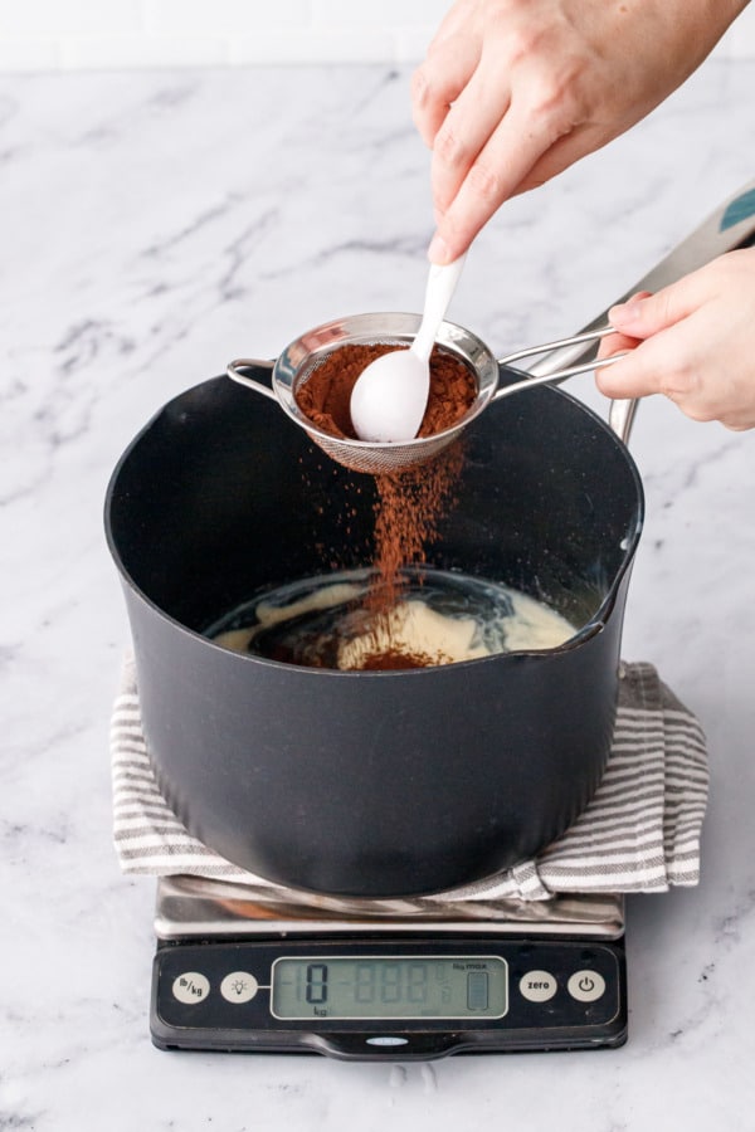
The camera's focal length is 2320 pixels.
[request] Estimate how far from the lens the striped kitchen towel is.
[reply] 0.886 metres
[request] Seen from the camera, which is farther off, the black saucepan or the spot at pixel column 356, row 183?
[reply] the spot at pixel column 356, row 183
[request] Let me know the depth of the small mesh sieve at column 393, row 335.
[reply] 0.948 metres
